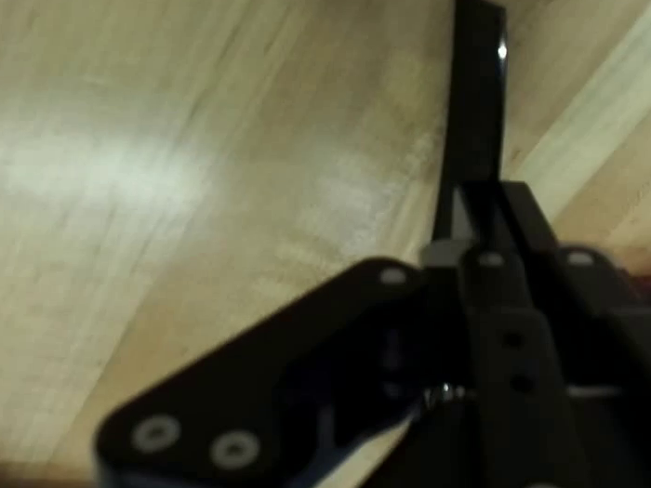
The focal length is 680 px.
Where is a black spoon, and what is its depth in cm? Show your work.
Location: (476, 84)
Edge pixels: (447, 114), (503, 119)
Size in pixels = √((503 - 447)² + (119 - 114)²) = 56 px
Actual size ≈ 1.4 cm
Distance = focal length × actual size / size in pixels = 680 × 1.4 / 56 = 17.0 cm
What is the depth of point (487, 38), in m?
0.16
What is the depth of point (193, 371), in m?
0.09
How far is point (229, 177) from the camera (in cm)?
16.9
